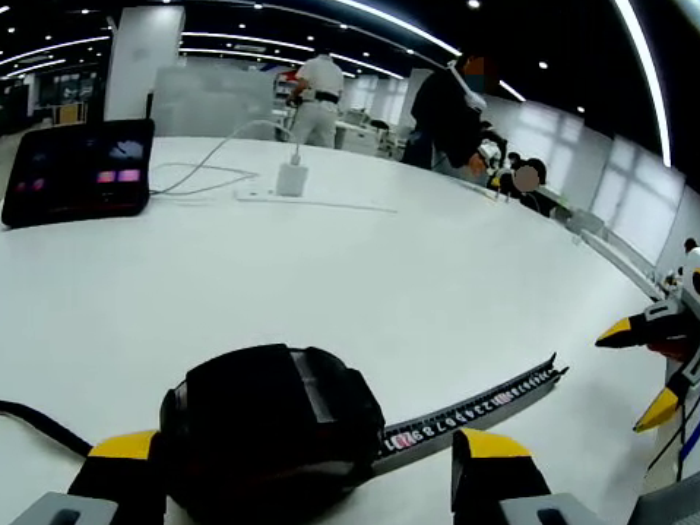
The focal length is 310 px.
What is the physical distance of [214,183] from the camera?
474 millimetres

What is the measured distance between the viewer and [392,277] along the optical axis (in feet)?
1.129

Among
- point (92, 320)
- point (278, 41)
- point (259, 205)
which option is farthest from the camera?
point (278, 41)

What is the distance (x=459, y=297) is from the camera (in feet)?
1.141

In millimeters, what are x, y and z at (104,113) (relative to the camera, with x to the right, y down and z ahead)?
(-2936, -1975, 2585)

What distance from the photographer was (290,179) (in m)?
0.473

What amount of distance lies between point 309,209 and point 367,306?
0.230m

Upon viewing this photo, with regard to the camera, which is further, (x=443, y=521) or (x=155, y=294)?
(x=155, y=294)

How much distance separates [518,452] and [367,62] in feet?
22.431

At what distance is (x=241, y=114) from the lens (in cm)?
95.9

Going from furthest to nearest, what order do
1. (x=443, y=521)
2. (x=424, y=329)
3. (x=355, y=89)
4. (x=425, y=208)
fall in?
(x=355, y=89) > (x=425, y=208) > (x=424, y=329) > (x=443, y=521)

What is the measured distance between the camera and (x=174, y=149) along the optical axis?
2.150ft

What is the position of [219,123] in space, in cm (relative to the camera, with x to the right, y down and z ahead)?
(-43.3, -49.2, 92.5)

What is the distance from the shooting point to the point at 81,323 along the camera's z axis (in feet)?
0.519

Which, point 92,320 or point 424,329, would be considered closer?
point 92,320

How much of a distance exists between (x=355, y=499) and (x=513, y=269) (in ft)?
1.599

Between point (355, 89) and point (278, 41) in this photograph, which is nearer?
point (278, 41)

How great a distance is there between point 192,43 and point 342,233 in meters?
6.596

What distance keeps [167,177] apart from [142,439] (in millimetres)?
502

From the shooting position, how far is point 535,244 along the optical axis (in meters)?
0.753

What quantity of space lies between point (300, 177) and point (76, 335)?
1.290ft

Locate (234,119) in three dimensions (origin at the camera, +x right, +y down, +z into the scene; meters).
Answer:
(-0.390, -0.514, 0.950)

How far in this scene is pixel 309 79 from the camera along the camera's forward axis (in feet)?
7.437
